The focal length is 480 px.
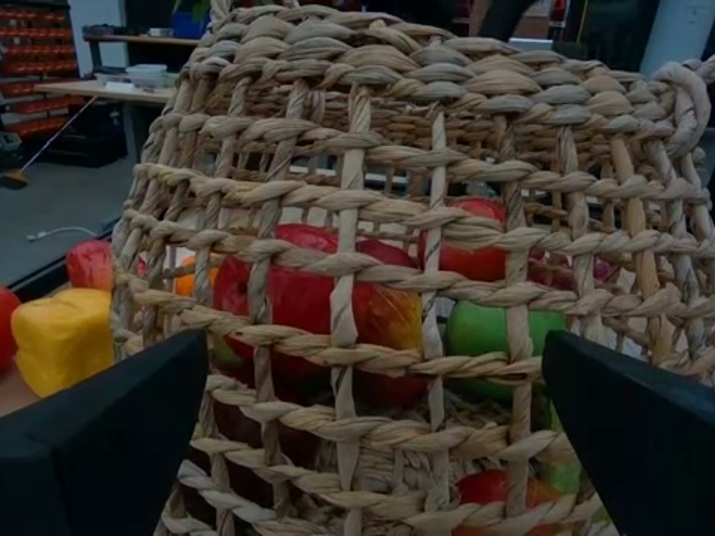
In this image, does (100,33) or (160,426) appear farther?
(100,33)

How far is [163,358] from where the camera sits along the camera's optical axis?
0.085m

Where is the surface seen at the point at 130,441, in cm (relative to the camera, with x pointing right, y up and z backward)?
(-3.5, -2.6, -7.2)

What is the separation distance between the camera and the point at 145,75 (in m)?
2.784

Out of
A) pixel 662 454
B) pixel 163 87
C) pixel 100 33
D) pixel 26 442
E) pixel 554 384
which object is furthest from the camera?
pixel 100 33

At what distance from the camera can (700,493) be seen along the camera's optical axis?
2.74 inches

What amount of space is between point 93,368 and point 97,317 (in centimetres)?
3.4

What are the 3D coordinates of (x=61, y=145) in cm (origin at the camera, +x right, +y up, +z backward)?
(-249.8, 103.8, -396.4)

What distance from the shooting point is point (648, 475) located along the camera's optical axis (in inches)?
3.10

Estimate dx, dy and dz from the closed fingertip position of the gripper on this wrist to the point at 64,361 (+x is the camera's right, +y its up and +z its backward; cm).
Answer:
(-19.2, -3.9, -18.8)

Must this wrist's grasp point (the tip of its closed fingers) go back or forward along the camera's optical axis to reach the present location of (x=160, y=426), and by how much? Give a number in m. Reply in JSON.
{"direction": "back", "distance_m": 0.029}

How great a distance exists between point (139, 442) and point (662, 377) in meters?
0.087

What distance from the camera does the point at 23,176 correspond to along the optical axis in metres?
3.637

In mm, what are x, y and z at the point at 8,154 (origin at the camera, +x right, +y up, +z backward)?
(-2831, 923, -3780)

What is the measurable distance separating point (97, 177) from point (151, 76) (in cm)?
138.6

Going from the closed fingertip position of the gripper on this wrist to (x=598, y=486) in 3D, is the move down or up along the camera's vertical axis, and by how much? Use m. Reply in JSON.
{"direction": "down", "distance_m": 0.021}

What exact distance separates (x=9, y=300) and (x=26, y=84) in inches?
184.53

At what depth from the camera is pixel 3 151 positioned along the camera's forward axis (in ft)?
12.254

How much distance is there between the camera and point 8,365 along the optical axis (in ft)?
1.152

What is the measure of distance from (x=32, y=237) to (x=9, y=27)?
2249 mm

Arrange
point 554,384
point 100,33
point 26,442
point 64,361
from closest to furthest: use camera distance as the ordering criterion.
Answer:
1. point 26,442
2. point 554,384
3. point 64,361
4. point 100,33

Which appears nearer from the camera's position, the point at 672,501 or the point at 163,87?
the point at 672,501

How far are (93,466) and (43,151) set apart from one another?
4.803 metres

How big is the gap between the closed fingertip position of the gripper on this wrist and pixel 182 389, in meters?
0.044

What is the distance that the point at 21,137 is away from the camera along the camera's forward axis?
3870 mm

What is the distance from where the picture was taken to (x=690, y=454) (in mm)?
71

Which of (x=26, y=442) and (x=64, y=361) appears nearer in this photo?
(x=26, y=442)
